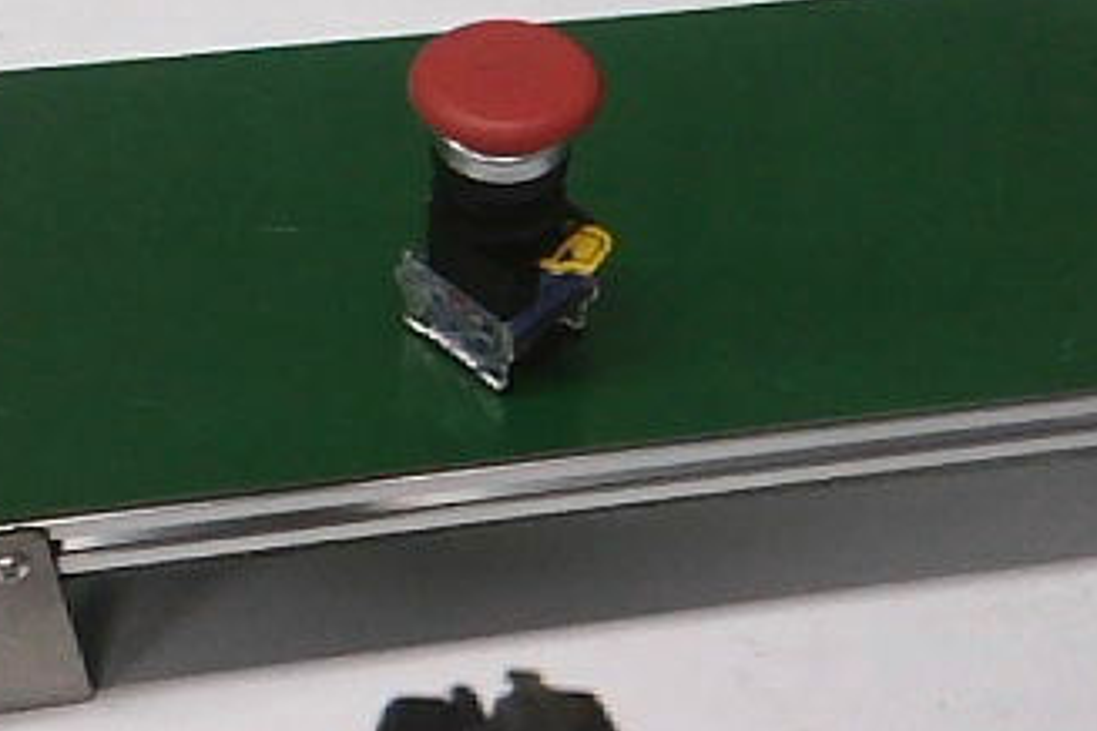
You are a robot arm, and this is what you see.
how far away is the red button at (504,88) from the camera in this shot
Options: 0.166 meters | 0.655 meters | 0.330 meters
0.330 meters
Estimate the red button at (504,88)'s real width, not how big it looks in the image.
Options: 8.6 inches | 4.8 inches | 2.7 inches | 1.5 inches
1.5 inches
